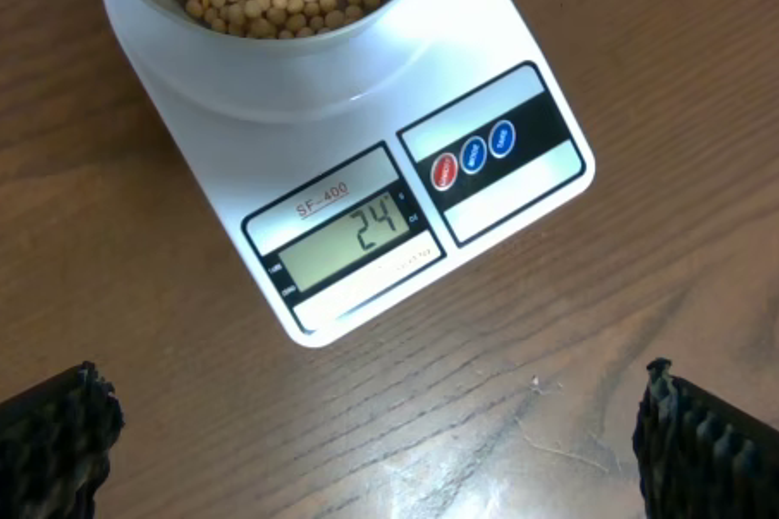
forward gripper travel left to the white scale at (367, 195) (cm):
13.9
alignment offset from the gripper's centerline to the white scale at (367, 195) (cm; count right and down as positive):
-0.5, 2.3
